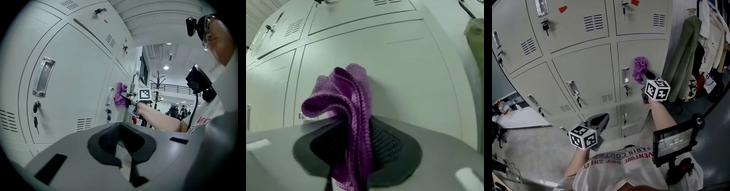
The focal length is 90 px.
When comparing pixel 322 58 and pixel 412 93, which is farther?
pixel 322 58

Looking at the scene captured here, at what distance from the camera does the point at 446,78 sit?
11.4 centimetres

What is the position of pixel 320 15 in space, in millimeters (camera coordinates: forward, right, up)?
(184, -126, 214)

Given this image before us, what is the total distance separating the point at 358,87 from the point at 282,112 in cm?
18.0

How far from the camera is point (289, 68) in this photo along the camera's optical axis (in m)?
0.174

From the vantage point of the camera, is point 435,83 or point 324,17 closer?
point 435,83

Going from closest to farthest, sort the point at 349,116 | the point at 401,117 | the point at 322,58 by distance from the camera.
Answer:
the point at 349,116 → the point at 401,117 → the point at 322,58

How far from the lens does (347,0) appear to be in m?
0.175

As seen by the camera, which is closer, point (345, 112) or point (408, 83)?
point (345, 112)

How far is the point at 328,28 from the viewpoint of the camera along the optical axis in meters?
0.169

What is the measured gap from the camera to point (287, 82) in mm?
170

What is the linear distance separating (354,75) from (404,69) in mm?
74

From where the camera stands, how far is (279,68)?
7.23 inches

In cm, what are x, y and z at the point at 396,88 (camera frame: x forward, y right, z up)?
(12.8, 4.4, 0.8)

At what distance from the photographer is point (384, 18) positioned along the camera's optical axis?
0.145 meters

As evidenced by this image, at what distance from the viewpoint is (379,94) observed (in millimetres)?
132

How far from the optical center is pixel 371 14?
0.497ft

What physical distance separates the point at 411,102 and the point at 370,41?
118 millimetres

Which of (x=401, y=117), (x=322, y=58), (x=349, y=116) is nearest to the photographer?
(x=349, y=116)

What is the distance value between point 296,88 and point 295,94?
11 millimetres

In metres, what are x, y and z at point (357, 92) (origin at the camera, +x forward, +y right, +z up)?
(0.103, -0.008, 0.003)

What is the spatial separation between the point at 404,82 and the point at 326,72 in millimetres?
126

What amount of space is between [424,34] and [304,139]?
210 mm
